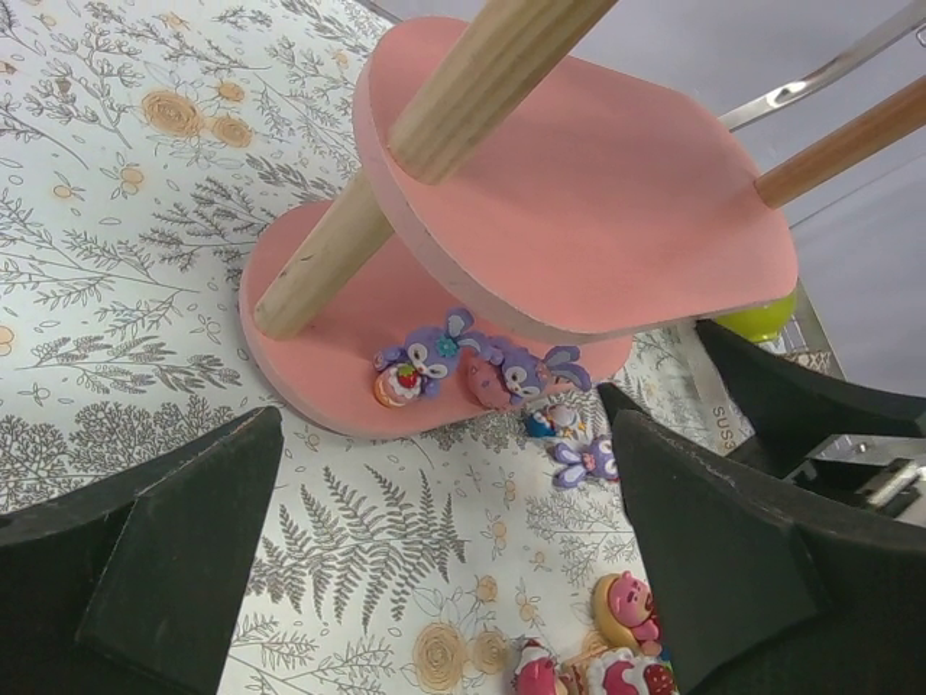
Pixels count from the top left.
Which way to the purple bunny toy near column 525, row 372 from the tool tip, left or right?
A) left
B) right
B
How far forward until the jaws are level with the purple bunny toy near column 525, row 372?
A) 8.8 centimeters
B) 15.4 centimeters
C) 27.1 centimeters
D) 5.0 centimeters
B
